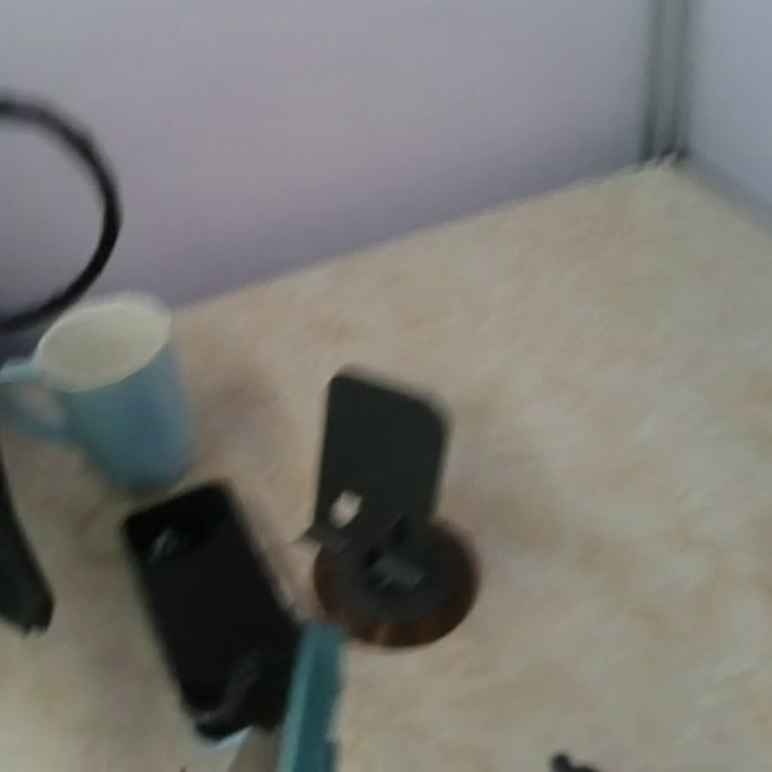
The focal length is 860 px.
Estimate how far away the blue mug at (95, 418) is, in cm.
54.3
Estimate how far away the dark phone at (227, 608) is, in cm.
46.8
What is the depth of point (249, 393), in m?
0.61
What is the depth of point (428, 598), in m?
0.45
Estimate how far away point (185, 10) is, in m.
0.61
